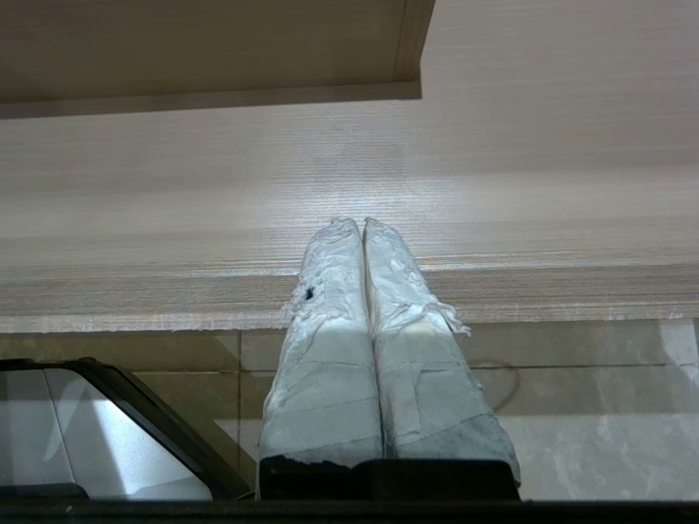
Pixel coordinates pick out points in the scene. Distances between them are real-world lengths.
- line length the point at (117, 137) to the point at (93, 222): 6.7 cm
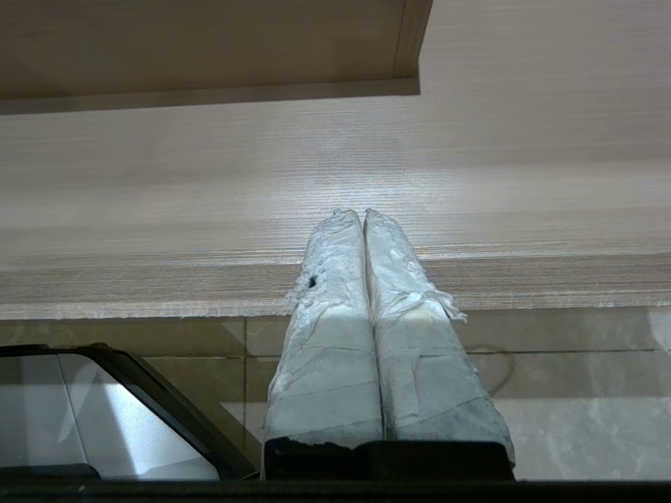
- line length the point at (565, 175) to the point at (358, 115): 15.6 cm
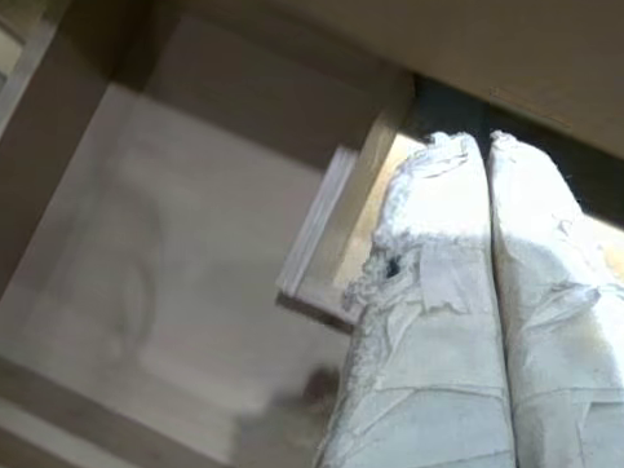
- line length the point at (256, 427) to the point at (72, 440): 15.2 cm
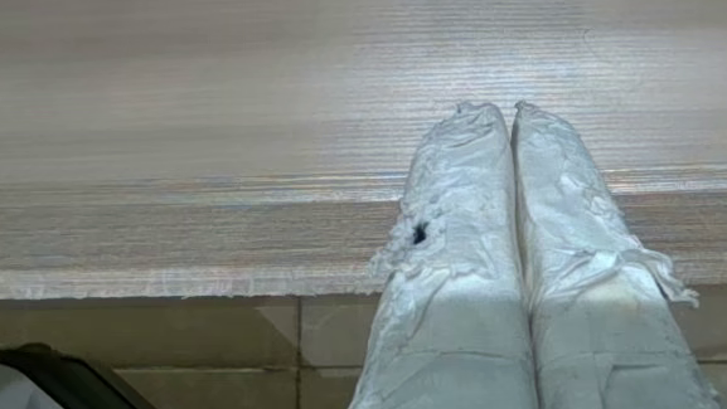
- line length the point at (641, 169) to the point at (240, 82): 16.7 cm
